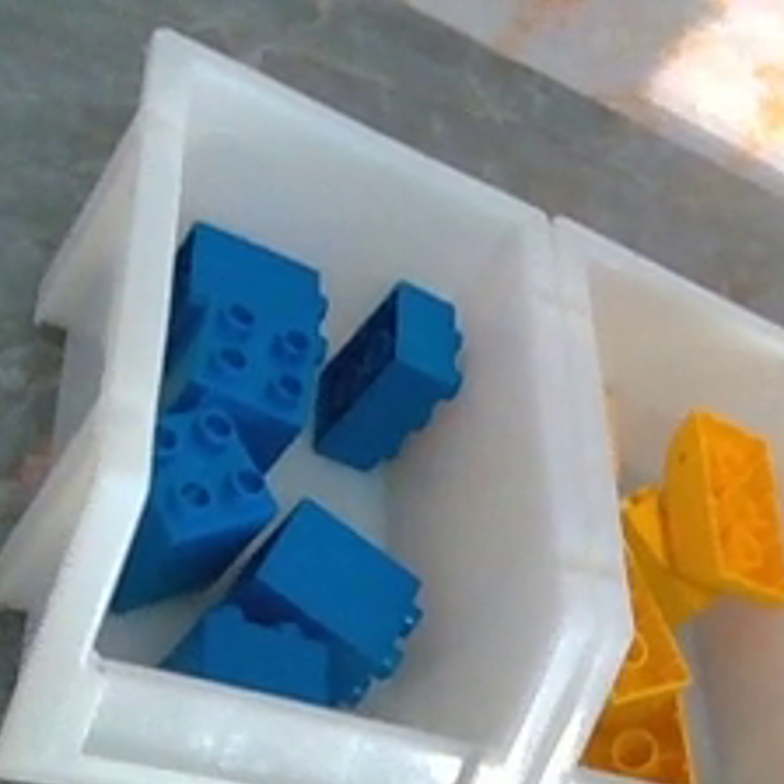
(1) If this photo were flipped upside down, would the blue lego seen at column 316, row 575 appear below the blue blocky plastic brick seen at column 393, row 372?
Solution: no
(2) If your eyes travel down the frame, which of the blue blocky plastic brick seen at column 393, row 372 or the blue lego seen at column 316, row 575 is the final one they meet?
Solution: the blue lego
